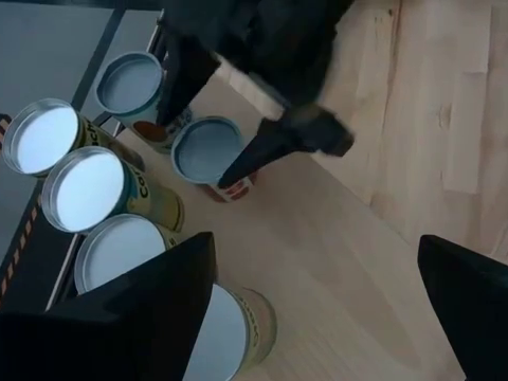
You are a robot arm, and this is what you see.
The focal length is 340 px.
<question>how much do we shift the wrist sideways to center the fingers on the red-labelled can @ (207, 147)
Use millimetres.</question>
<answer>85 mm to the left.</answer>
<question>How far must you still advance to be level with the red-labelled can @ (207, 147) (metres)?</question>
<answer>0.19 m.</answer>
